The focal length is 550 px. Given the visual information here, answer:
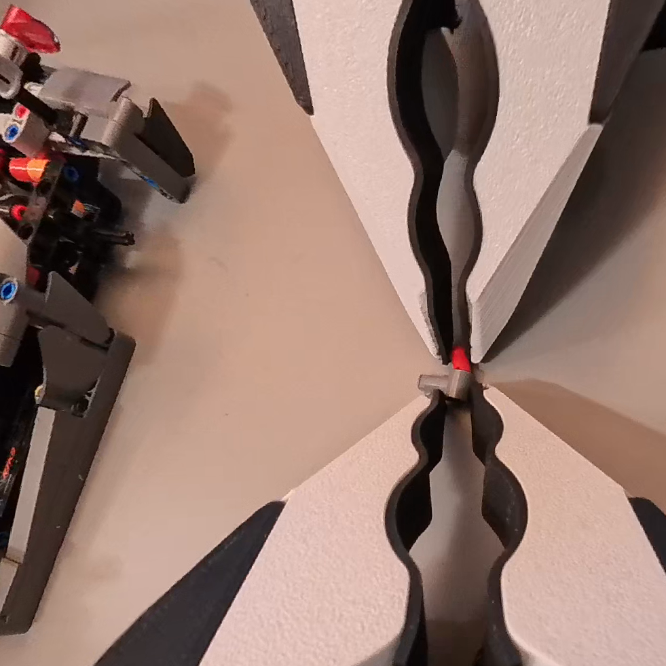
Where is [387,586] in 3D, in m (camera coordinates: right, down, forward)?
(0.008, 0.036, 0.073)

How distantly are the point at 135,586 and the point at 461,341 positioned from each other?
125 mm

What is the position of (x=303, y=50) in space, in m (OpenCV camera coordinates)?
(-0.003, -0.054, 0.128)

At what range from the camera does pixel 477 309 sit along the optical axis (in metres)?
0.133

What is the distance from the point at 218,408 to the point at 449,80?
120mm

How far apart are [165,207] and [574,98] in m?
0.160

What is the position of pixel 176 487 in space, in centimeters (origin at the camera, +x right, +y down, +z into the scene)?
(-4.8, 5.1, 18.2)

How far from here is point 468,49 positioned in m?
0.191

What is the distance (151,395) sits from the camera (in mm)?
201

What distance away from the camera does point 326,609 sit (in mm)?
71

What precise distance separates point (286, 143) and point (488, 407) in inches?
5.33

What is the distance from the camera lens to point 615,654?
56 millimetres

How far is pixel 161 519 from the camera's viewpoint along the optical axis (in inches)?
7.05

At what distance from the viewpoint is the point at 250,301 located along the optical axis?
0.197 metres

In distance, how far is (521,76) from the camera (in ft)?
0.363

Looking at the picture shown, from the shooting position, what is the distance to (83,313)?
0.197 meters
